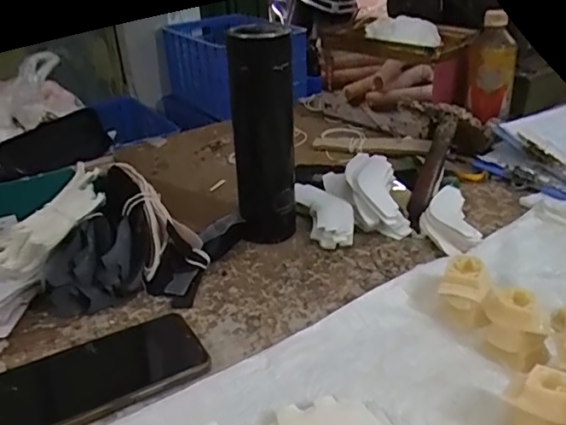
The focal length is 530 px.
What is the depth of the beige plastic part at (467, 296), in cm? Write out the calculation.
Endpoints: (465, 254), (465, 328)
Actual size ≈ 6.5 cm
Size in pixels = 328 - 254 = 74 px
Depth = focal length × actual size / size in pixels = 530 × 6.5 / 74 = 46.6 cm
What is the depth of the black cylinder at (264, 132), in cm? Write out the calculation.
Endpoints: (257, 23), (267, 243)
Actual size ≈ 23.8 cm
Size in pixels = √((267 - 257)² + (243 - 23)²) = 220 px
Depth = focal length × actual size / size in pixels = 530 × 23.8 / 220 = 57.3 cm
